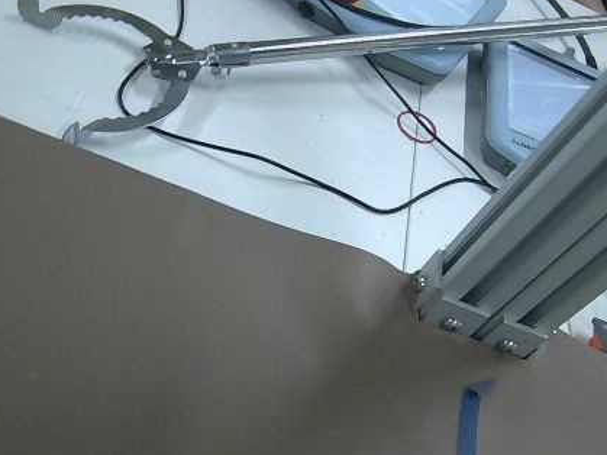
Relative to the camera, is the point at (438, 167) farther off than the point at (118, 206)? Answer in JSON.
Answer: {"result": true}
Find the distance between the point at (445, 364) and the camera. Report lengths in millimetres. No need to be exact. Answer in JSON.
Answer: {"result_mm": 332}
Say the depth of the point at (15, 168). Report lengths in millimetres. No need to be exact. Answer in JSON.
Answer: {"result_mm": 313}
